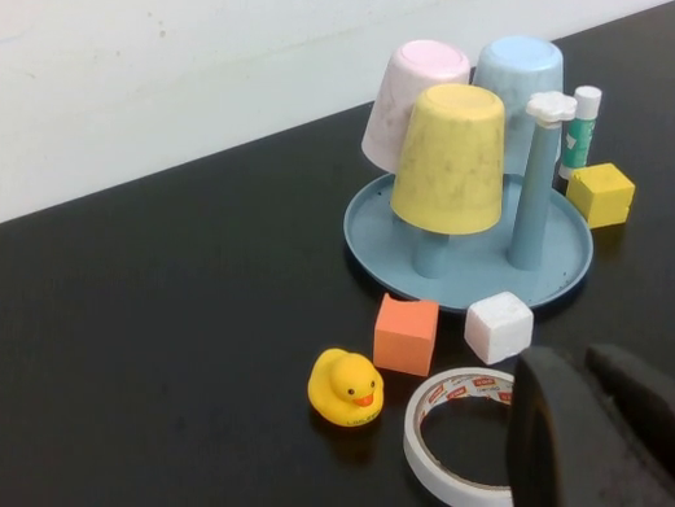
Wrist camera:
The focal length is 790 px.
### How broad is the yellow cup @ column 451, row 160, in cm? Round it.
7 cm.

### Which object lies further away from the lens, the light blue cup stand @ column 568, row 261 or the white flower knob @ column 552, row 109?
The light blue cup stand.

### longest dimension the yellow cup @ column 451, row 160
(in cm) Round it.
10 cm.

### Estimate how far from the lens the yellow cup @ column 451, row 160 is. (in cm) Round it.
52 cm.

